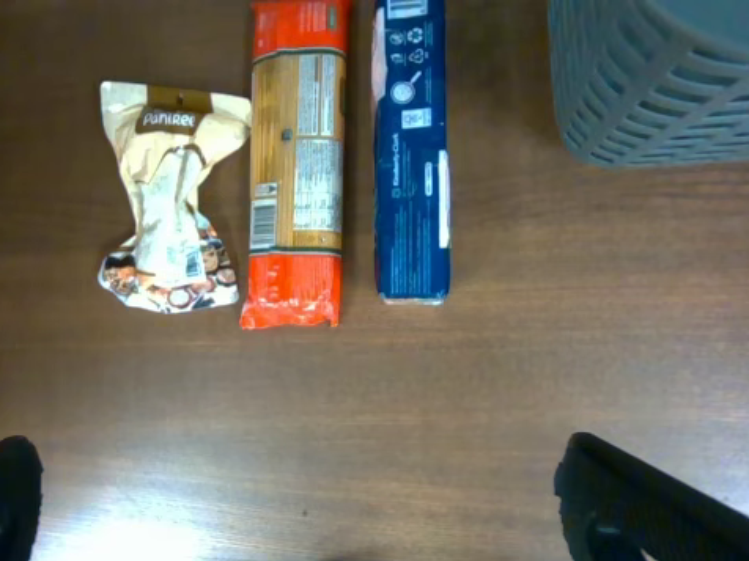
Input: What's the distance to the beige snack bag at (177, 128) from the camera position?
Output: roughly 476mm
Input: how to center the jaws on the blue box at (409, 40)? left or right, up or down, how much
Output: right by 69mm; up by 69mm
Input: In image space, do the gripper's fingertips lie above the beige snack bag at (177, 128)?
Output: no
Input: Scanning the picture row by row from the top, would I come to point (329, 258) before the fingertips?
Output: yes
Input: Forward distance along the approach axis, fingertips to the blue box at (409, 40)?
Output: roughly 364mm
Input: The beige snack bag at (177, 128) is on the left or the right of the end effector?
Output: left
